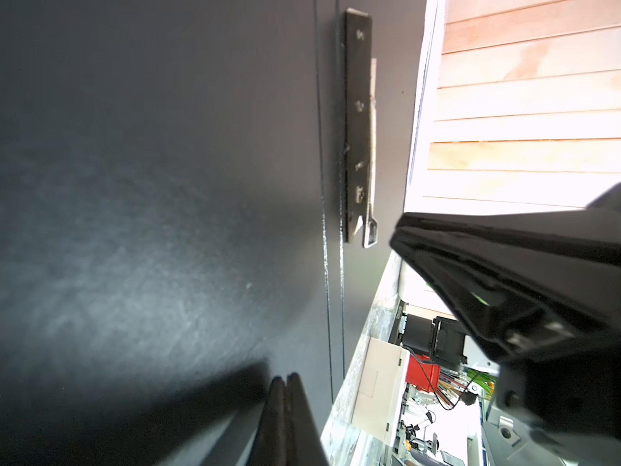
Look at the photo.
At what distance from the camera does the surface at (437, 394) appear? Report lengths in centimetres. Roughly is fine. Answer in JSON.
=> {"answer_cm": 85}
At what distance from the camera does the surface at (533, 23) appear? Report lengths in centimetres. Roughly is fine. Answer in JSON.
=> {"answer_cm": 60}
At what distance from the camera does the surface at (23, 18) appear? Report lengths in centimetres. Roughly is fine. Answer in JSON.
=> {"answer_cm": 3}
